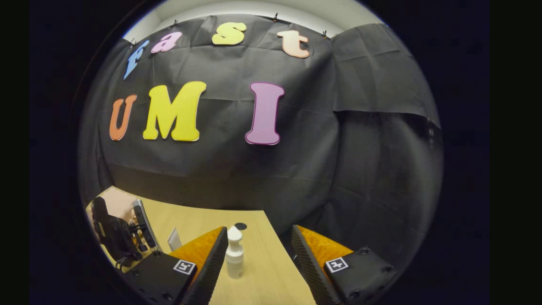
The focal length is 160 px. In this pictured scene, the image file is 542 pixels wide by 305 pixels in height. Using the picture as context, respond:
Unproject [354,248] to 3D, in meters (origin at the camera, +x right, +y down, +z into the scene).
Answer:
(0.464, 0.547, 0.601)

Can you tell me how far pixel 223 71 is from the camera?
671mm

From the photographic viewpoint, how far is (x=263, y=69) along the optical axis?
720 millimetres

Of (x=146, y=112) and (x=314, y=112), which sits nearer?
(x=146, y=112)

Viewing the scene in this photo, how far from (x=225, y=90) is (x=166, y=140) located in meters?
0.391

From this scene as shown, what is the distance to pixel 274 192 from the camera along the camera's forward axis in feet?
2.604

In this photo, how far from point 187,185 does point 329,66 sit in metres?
1.164

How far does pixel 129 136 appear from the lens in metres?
0.555

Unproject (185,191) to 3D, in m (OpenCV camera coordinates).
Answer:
(-0.427, 0.211, 0.682)

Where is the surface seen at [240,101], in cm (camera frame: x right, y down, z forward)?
(-13.7, -27.9, 70.4)

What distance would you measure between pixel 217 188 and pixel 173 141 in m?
0.342

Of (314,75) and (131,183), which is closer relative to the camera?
(131,183)

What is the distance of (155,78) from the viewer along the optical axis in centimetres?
58.6

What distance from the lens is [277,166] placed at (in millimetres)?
784

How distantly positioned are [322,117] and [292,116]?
0.631 feet

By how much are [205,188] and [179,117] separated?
1.371ft

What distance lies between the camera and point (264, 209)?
790mm

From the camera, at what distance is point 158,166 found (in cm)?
63.7

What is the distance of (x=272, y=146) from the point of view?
0.767 meters

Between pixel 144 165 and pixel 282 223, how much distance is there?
85.2 centimetres
